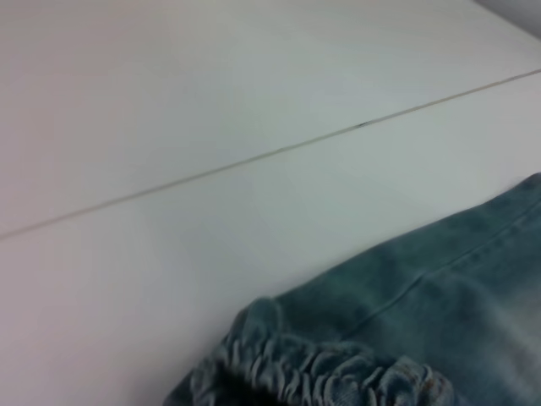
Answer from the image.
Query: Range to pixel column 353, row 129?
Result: 0.551 metres, roughly.
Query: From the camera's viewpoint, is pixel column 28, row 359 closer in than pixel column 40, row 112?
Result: Yep
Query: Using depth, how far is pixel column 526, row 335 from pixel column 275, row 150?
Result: About 0.260 metres apart.
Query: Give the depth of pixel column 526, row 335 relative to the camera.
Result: 0.374 metres.
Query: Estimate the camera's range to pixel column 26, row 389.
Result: Depth: 0.294 metres.
